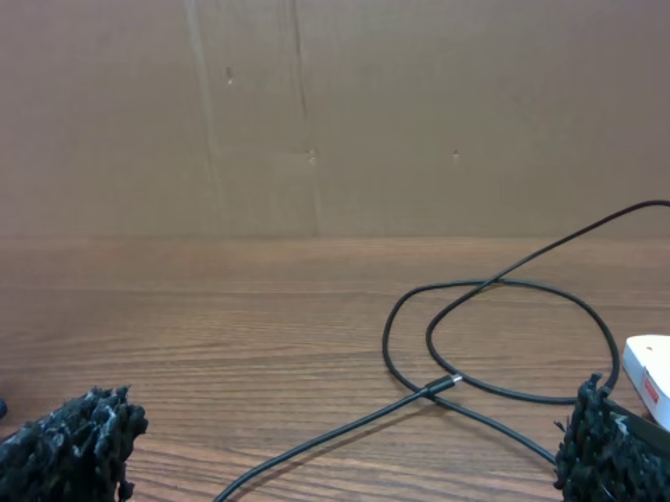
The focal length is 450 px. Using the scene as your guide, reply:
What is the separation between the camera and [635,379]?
32.6 centimetres

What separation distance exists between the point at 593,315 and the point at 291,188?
0.412 meters

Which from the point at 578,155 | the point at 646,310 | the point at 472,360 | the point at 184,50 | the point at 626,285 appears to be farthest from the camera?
the point at 184,50

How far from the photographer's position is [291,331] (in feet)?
1.488

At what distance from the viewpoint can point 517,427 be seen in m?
0.316

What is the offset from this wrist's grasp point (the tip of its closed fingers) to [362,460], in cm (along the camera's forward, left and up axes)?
(21.0, -1.5, -10.8)

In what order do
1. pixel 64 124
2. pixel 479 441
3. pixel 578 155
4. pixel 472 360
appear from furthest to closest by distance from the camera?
1. pixel 64 124
2. pixel 578 155
3. pixel 472 360
4. pixel 479 441

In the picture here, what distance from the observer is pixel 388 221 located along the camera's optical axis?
0.638m

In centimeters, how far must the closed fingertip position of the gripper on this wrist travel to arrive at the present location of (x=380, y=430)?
25.4

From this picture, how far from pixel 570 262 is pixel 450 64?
27.8 cm

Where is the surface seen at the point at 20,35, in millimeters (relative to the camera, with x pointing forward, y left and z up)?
(640, 437, 300)

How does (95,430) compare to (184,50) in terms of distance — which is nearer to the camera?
(95,430)

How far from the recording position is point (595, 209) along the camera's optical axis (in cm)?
57.3

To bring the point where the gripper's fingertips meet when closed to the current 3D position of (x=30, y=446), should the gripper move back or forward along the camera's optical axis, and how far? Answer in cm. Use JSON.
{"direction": "back", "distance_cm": 2.5}

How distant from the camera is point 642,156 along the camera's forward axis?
21.12 inches

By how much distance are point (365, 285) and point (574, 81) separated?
1.130 ft

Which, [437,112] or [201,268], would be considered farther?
[201,268]

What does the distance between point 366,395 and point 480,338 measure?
12.6cm

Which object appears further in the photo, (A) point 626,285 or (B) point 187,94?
(B) point 187,94

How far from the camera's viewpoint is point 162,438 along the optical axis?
343mm

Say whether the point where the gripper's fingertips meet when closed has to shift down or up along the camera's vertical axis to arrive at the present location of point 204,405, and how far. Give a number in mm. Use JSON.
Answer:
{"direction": "down", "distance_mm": 90}

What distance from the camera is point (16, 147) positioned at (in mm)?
715

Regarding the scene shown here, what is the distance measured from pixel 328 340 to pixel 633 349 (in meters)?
0.253

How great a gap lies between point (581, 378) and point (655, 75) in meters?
0.378

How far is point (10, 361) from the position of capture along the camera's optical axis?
1.482 ft

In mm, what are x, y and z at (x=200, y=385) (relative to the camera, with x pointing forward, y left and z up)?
(392, 115, -116)

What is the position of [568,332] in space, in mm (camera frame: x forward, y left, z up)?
(407, -215, -75)
